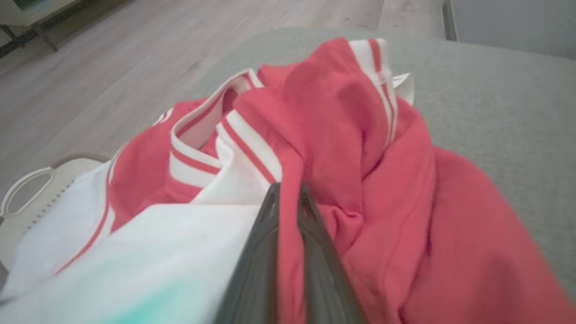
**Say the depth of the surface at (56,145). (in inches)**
Approximately 26.0 inches.

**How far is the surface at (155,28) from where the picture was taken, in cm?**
I'd estimate 110.4 centimeters.

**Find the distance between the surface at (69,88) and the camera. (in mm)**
Close to 828 millimeters.

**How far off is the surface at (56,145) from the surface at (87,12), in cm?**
Approximately 122.8 centimeters.

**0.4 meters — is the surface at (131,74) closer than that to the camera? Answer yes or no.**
no

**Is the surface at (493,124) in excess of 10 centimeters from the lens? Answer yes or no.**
yes

